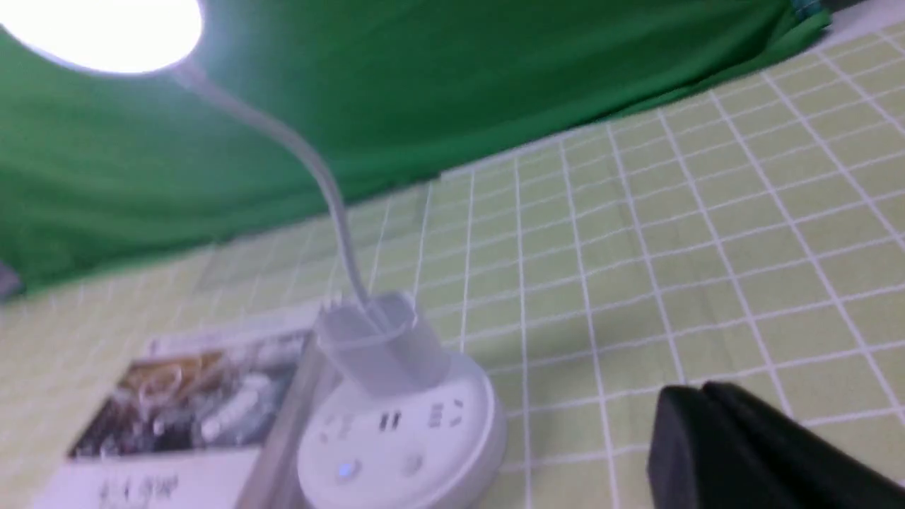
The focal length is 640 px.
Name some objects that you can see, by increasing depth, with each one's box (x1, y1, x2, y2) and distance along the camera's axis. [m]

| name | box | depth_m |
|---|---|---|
| white desk lamp | [0, 0, 506, 509] | 0.396 |
| green cloth | [0, 0, 829, 288] | 0.722 |

